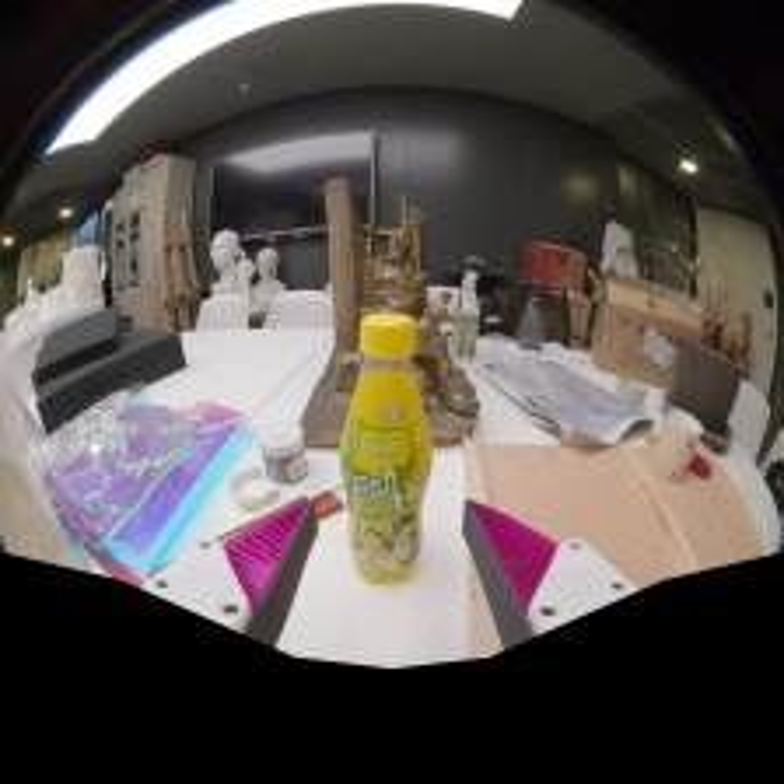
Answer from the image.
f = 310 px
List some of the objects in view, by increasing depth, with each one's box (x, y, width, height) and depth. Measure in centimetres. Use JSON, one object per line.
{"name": "yellow bottle", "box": [340, 315, 90, 266], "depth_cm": 17.4}
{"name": "white bracelet", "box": [228, 466, 52, 45], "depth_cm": 33.3}
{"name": "small glass jar", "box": [259, 420, 49, 63], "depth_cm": 33.5}
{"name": "wooden board", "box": [326, 178, 38, 172], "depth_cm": 43.1}
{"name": "wooden board", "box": [301, 350, 175, 98], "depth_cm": 47.1}
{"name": "small glass jar", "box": [616, 374, 32, 36], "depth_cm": 52.6}
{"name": "newspaper", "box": [472, 354, 182, 90], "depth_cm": 59.2}
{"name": "spray bottle", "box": [455, 270, 25, 87], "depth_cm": 72.5}
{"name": "cardboard box", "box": [567, 290, 25, 60], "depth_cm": 166.2}
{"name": "cardboard box", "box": [522, 242, 66, 52], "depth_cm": 176.3}
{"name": "white plaster bust", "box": [210, 231, 32, 63], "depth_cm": 192.3}
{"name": "white plaster bust", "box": [238, 252, 18, 46], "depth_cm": 204.2}
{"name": "white plaster bust", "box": [252, 248, 35, 67], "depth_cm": 215.1}

